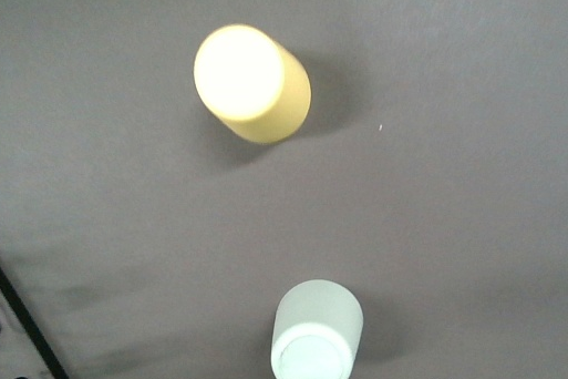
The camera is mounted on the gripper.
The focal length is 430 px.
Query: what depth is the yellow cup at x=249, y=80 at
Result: 26.5 centimetres.
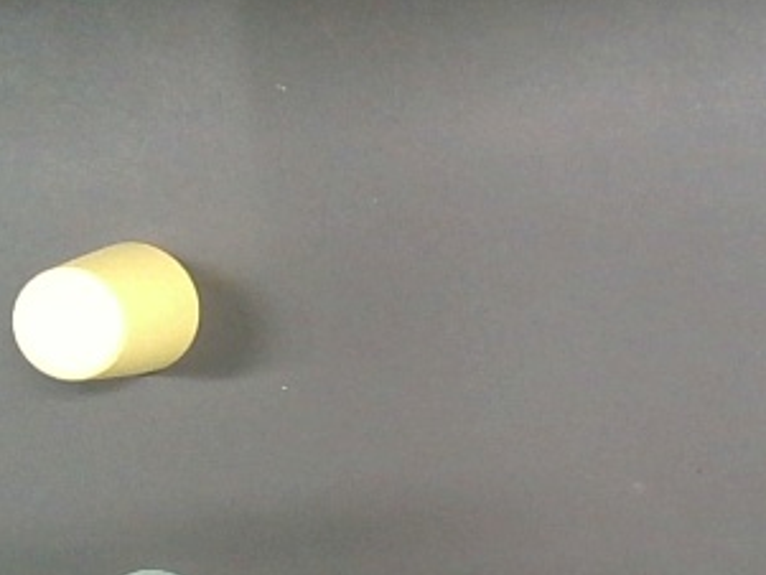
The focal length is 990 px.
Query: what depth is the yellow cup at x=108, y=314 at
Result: 48.8 centimetres.
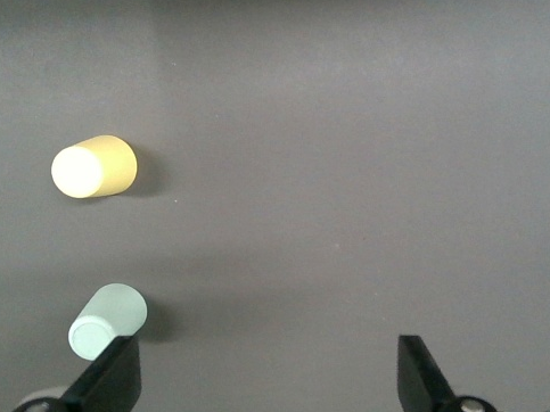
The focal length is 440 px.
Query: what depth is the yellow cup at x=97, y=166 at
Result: 47.8 centimetres.
